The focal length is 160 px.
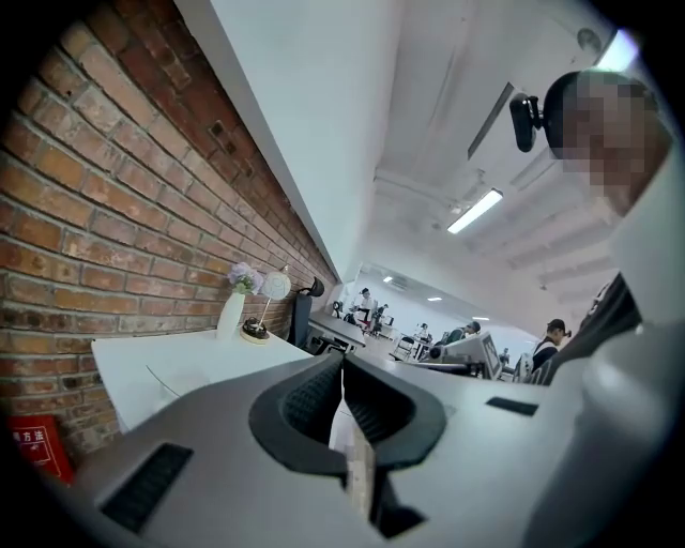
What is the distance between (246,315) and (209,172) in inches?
28.07

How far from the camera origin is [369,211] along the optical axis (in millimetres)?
3042

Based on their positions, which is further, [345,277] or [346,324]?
[345,277]

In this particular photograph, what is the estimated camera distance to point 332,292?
3441 mm

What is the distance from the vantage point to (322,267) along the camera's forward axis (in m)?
1.947

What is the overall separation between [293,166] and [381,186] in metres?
2.615

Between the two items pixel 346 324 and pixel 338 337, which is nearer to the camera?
pixel 338 337

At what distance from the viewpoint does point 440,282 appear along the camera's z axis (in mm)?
3389

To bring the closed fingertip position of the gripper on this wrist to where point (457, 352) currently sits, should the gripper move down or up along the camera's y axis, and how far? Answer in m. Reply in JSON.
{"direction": "down", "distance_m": 0.058}

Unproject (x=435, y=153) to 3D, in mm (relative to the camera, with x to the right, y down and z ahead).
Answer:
(1214, -1574, 1645)

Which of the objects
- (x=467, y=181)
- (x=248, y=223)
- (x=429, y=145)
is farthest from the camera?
(x=467, y=181)

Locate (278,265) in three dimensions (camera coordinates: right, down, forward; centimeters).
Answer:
(-39.5, -5.1, 97.1)

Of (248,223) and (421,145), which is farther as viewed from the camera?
(421,145)

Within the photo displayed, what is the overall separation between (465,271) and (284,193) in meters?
4.122

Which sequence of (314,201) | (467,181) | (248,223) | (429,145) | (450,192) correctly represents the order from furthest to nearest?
(450,192), (467,181), (429,145), (314,201), (248,223)

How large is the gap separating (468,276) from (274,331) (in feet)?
13.566

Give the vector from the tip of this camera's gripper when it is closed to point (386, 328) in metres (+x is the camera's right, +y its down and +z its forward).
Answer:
(1.399, 1.642, 4.708)

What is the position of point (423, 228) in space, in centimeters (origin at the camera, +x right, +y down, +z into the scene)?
(179.4, -100.7, 327.6)

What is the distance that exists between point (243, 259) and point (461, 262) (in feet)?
13.801

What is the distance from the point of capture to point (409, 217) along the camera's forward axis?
316.6cm

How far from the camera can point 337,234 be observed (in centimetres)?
145.6

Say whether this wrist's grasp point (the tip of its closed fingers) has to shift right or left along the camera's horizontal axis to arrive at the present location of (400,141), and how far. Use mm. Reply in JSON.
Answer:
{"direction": "right", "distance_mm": 762}

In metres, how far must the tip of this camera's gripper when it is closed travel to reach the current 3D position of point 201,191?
0.562

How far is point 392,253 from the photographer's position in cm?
354.2

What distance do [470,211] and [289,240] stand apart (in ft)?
7.981

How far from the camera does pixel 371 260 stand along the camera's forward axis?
3.620 meters

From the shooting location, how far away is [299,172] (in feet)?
1.786
